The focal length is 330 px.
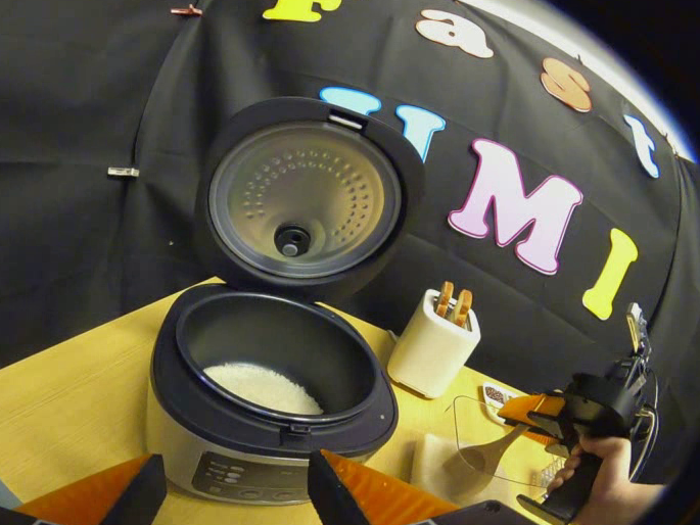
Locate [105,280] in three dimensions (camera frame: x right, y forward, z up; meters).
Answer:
(-0.749, 0.807, -0.041)

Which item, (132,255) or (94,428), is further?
(132,255)

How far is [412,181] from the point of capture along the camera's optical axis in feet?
1.092

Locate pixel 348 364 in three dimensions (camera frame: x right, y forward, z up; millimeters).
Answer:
(3, 350, -126)

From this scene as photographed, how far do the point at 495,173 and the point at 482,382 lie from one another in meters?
0.590

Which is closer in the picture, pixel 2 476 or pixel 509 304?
pixel 2 476

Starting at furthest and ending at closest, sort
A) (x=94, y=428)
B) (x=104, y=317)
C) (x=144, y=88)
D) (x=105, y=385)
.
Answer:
(x=104, y=317), (x=144, y=88), (x=105, y=385), (x=94, y=428)

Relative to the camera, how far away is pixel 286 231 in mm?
359

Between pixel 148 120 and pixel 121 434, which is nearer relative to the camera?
pixel 121 434

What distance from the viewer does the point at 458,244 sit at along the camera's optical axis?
820 mm

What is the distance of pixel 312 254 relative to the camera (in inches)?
15.12

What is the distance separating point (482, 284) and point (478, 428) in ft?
1.387

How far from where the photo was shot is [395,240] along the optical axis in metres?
0.379

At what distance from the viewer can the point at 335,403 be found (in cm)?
33.8

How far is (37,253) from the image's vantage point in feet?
1.731

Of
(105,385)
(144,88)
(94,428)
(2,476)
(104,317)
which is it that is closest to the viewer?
(2,476)

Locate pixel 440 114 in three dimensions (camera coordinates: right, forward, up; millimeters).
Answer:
(279, 779, 447)

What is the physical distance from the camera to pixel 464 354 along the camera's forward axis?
547mm

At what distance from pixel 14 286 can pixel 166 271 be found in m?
0.461

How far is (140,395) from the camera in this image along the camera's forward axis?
307 mm

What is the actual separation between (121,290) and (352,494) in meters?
1.049

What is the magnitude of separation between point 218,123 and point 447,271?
0.765 metres

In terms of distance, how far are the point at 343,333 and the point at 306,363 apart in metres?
0.069
